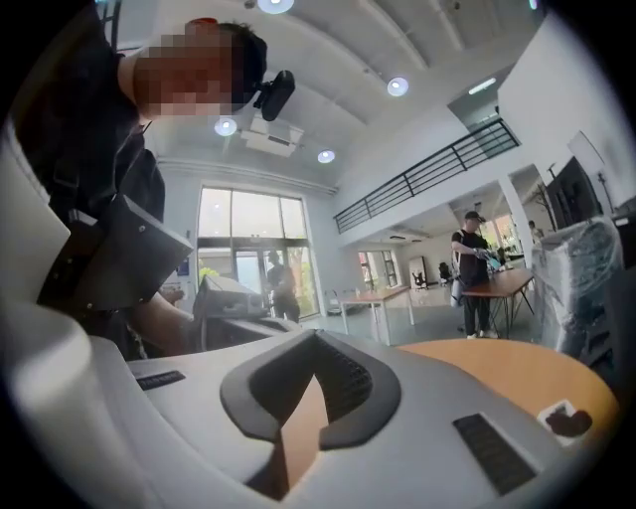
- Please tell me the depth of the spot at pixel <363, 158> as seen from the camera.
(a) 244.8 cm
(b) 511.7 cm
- (b)
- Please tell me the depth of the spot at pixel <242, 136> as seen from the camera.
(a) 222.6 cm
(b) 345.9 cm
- (b)
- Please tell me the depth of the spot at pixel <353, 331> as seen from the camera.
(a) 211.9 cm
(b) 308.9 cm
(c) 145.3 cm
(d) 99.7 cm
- (b)
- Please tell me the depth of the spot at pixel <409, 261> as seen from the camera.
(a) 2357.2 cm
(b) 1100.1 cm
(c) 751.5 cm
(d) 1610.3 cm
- (c)
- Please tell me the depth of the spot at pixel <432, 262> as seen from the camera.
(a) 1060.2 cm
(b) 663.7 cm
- (b)
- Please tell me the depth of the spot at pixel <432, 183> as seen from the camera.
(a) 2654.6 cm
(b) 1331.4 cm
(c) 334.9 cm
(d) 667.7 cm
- (c)
